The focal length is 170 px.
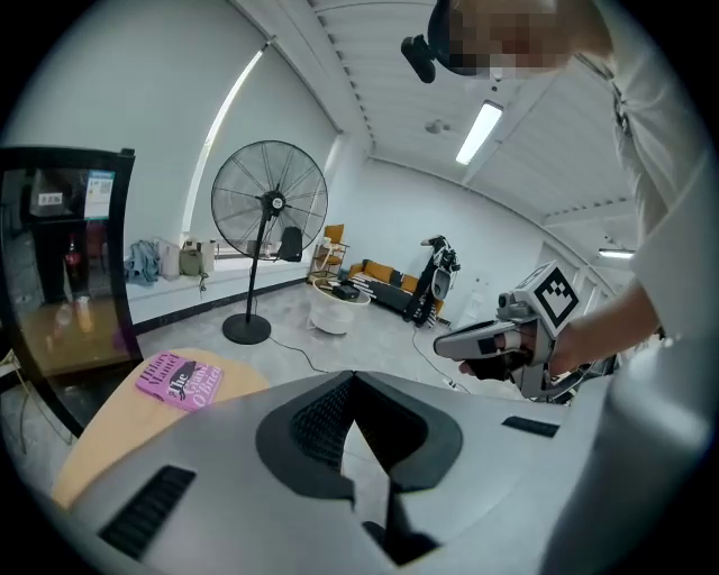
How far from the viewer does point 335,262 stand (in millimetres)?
2873

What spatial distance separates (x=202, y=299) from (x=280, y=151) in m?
1.309

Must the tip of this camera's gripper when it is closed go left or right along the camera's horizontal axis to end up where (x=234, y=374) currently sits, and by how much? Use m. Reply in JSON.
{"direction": "left", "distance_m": 0.418}

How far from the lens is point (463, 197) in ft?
8.977

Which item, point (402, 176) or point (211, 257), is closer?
point (211, 257)

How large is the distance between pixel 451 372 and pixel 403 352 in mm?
591

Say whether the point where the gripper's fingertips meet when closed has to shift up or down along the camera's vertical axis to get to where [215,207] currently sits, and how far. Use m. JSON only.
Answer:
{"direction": "up", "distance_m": 0.488}

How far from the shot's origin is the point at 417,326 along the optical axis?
8.594 ft

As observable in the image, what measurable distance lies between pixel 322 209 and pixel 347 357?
124.1cm

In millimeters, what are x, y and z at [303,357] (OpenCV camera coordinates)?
(-414, 567, 1248)

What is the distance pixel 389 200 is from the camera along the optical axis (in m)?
3.057

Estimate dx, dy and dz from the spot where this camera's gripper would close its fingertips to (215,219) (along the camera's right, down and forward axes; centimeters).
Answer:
(-80.4, -43.1, 64.5)

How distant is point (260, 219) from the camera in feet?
3.320

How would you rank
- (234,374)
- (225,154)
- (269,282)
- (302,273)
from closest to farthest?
(234,374) < (225,154) < (269,282) < (302,273)

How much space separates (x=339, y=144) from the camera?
2.154m

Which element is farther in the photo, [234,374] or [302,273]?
[302,273]

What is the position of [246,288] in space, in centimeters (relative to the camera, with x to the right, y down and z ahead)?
(-117.6, 2.0, 163.2)

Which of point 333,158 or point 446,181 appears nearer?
point 333,158

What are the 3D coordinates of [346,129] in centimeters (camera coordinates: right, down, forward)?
(-14.6, -238.4, 202.2)

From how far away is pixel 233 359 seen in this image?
0.950 meters

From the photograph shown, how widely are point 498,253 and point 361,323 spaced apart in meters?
3.018

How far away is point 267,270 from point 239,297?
454 millimetres

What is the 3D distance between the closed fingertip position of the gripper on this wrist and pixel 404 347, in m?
1.980

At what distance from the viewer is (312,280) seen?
2.804 meters

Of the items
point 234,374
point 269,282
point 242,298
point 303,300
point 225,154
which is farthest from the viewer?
point 303,300

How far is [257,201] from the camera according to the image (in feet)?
3.003

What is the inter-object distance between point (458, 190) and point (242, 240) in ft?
11.876
